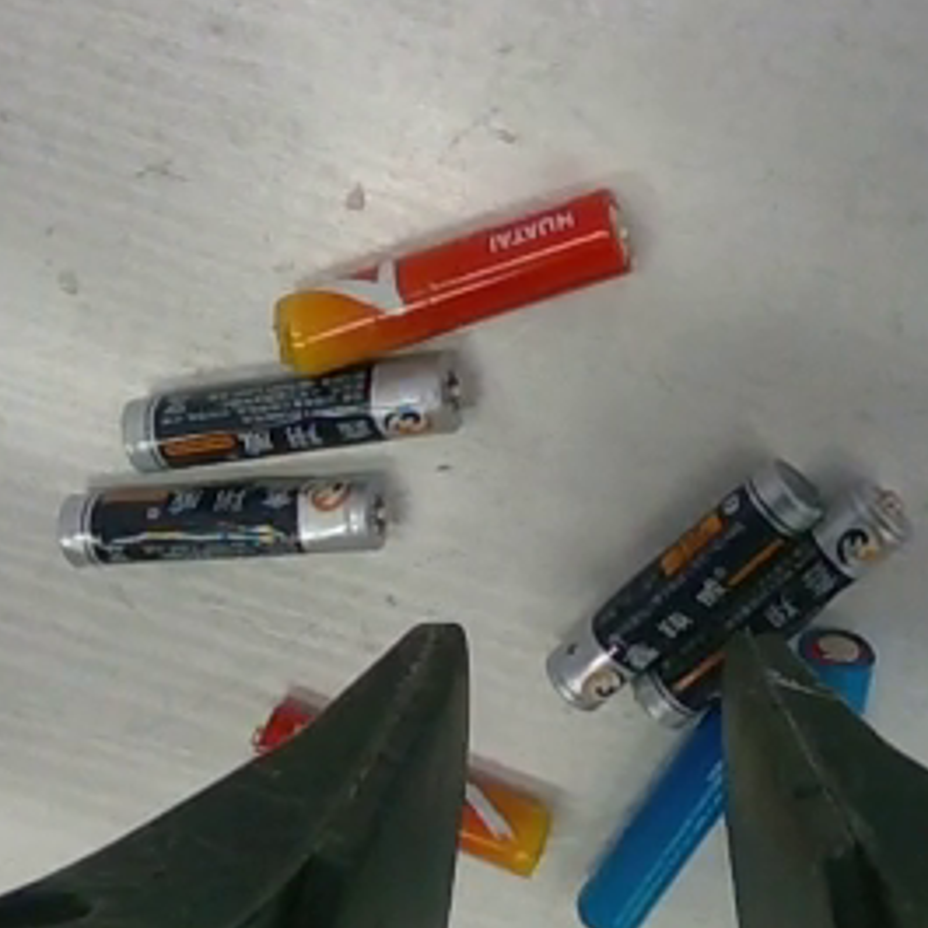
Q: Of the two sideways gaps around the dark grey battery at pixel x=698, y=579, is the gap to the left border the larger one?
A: yes
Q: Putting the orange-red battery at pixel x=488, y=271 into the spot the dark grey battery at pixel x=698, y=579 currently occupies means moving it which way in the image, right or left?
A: right
